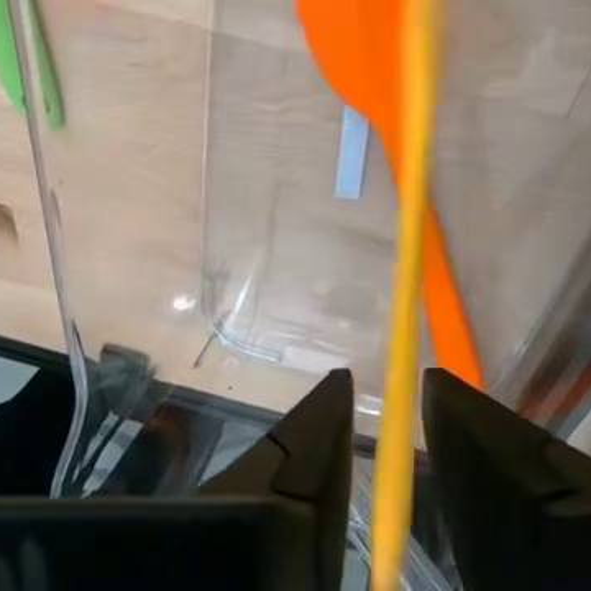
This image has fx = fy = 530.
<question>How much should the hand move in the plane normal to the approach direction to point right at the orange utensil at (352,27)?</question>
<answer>left 5 mm and up 77 mm</answer>
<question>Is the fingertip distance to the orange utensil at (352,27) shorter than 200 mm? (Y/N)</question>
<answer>Y</answer>
